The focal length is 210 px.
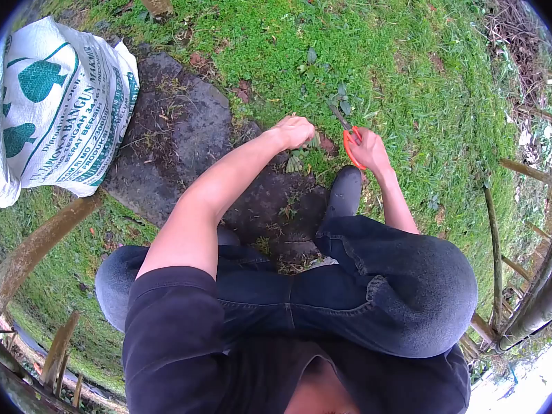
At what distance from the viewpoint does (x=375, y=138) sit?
1.367 ft

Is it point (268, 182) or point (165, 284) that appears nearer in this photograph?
point (165, 284)

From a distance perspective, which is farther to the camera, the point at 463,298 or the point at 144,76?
the point at 144,76

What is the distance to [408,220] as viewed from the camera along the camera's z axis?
36.6 cm

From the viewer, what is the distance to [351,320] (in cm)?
23.3

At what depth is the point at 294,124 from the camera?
46.1 centimetres

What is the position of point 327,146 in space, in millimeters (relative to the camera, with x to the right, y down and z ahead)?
(151, -179, 591)

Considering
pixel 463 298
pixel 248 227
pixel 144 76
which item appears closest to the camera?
pixel 463 298

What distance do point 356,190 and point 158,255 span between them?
49.8 centimetres

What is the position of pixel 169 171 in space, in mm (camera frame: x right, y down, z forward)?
(-268, -90, 485)

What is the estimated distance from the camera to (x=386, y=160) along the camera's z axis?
405mm

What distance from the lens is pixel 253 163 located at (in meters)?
0.35

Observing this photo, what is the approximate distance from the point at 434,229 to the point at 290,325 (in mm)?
873

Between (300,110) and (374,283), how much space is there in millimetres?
472

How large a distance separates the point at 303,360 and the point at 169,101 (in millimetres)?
555

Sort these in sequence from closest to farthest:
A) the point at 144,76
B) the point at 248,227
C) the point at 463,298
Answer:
1. the point at 463,298
2. the point at 144,76
3. the point at 248,227

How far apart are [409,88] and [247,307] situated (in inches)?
33.71

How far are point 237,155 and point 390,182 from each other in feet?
0.98

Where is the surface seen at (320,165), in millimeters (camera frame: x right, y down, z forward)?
(126, -117, 581)

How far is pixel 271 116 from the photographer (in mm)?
521

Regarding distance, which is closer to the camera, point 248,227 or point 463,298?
point 463,298

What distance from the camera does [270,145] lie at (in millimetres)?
397

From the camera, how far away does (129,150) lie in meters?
0.44
